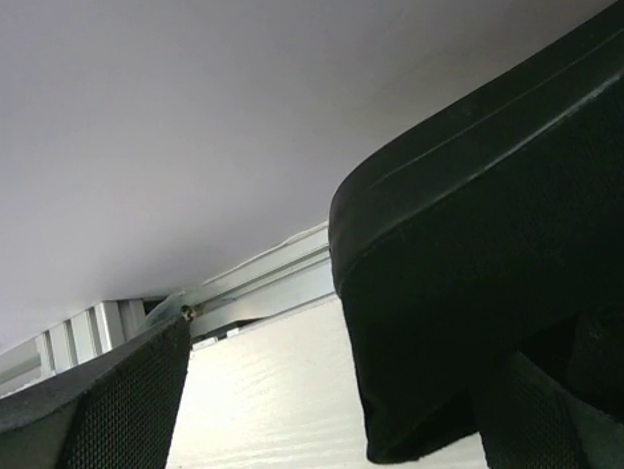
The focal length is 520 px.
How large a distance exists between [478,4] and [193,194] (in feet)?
0.420

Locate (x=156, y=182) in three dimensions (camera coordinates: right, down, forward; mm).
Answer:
(-58, -19, 196)

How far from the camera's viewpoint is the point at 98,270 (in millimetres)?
275

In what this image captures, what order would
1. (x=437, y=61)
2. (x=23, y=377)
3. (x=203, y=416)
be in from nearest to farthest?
(x=437, y=61)
(x=203, y=416)
(x=23, y=377)

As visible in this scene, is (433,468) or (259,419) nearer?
(433,468)

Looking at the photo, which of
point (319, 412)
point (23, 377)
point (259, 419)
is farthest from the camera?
point (23, 377)

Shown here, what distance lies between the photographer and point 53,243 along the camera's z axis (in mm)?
228

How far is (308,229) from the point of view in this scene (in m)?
0.286

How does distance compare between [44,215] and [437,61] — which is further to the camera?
[44,215]

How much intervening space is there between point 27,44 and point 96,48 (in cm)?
1.4

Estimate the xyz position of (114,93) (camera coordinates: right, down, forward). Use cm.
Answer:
(-5.2, -3.7, 14.0)

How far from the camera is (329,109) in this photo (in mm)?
175

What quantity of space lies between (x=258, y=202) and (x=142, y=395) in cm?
13.7

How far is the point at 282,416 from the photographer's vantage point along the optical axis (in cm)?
23.5

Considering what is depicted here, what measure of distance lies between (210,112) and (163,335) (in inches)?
2.77

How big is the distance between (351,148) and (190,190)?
0.066 meters

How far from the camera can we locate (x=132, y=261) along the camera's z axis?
0.900 feet

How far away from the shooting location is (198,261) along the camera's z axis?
300 millimetres

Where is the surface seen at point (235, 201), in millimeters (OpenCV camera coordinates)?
(-33, -14, 231)

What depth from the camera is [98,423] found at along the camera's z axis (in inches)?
3.56

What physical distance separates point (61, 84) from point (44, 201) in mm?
72

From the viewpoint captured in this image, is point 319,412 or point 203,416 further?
point 203,416

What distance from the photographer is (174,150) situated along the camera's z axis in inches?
6.95
